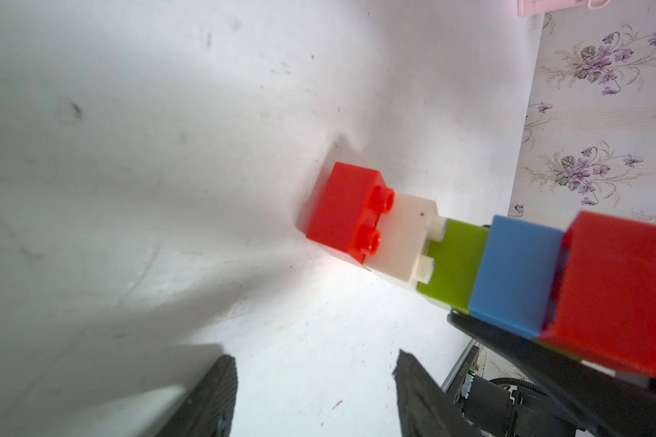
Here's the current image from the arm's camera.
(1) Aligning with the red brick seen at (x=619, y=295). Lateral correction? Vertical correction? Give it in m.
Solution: right by 0.076 m, up by 0.037 m
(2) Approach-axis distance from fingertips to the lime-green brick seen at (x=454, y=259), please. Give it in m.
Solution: 0.022 m
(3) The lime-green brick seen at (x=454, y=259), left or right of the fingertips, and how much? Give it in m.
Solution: right by 0.050 m
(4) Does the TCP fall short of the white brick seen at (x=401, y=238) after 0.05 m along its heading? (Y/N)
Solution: N
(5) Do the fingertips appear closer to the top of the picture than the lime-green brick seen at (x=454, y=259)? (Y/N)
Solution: N
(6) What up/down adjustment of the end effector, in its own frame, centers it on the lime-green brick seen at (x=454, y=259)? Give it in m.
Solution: up by 0.025 m
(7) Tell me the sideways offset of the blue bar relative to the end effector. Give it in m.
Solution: right by 0.063 m
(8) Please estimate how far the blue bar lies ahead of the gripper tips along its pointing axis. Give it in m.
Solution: 0.008 m
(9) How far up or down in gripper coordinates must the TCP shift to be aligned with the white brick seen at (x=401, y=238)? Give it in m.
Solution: up by 0.030 m
